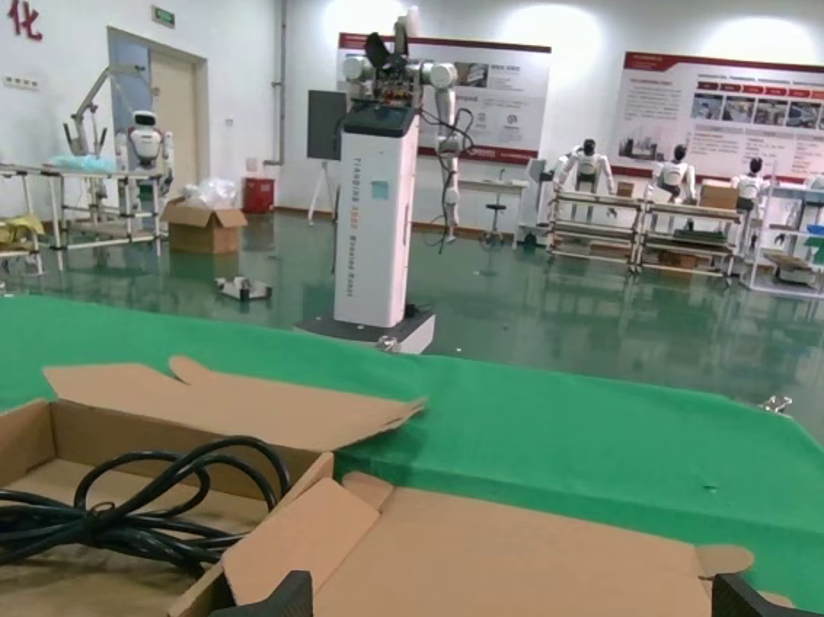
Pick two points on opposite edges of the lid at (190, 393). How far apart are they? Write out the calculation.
Real span ≈ 31.1 cm
Edge pixels: (47, 368), (390, 430)
Span in the image = √((390 - 47)² + (430 - 368)²) = 349 px
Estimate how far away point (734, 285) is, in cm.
588.6
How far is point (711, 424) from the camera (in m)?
0.666
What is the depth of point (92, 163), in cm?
445.1
